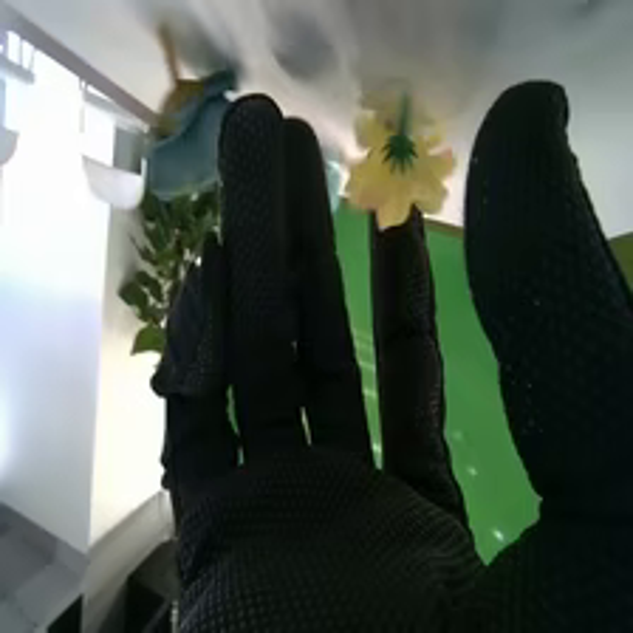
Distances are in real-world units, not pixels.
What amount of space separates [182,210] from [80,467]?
1.44 m

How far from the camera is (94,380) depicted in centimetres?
246.8

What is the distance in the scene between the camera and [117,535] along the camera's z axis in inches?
108.39

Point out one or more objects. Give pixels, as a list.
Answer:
- blue-grey flower (193, 142)

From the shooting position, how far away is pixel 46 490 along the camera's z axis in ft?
8.55

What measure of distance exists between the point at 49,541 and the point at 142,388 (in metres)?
0.98

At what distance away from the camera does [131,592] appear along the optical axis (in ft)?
9.43

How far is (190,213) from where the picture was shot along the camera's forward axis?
2386mm

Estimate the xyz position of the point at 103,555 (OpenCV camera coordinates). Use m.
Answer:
(-1.807, 1.133, 2.639)

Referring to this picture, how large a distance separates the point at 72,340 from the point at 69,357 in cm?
8.5

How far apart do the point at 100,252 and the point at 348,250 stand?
2.16 m

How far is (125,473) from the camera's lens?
277.2 centimetres

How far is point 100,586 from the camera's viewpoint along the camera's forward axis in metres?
2.62

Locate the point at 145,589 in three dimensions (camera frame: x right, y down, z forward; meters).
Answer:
(-1.550, 1.378, 2.816)

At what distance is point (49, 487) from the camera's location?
2.60 m
